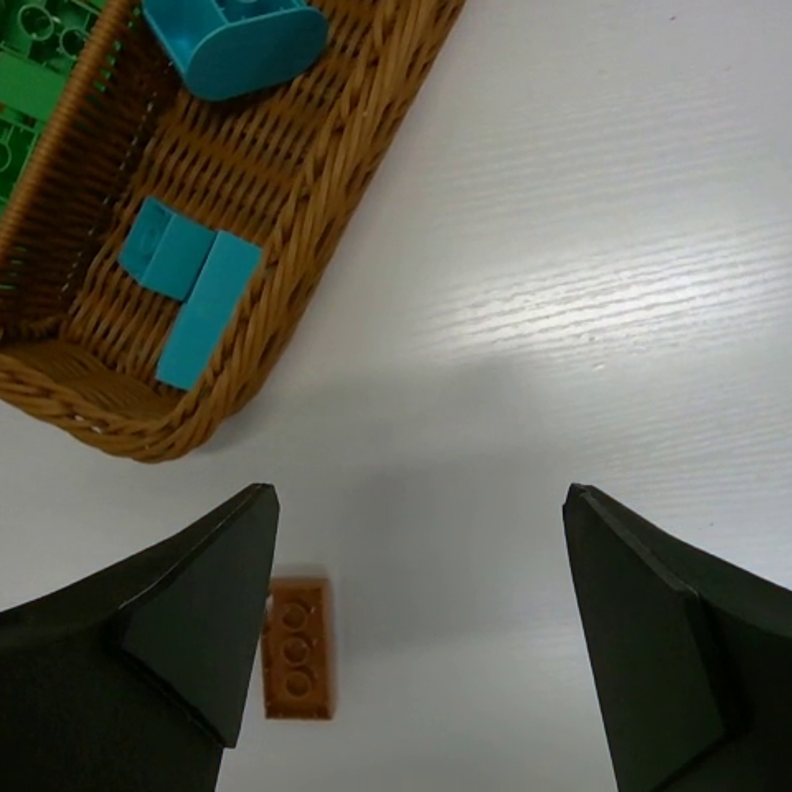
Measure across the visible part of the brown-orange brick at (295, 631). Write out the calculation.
Real size ≈ 6.7 cm
Opposite edges: (293, 576), (299, 718)
Size in the image = √((299 - 293)² + (718 - 576)²) = 142 px
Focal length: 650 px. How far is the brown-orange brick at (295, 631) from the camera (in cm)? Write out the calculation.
Depth = focal length × real size / size in the image = 650 × 6.7 / 142 = 30.7 cm
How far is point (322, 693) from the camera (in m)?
0.299
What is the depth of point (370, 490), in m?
0.296
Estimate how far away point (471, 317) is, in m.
0.286
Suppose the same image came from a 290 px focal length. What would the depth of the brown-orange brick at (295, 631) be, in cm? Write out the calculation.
Depth = focal length × real size / size in the image = 290 × 6.7 / 142 = 13.7 cm
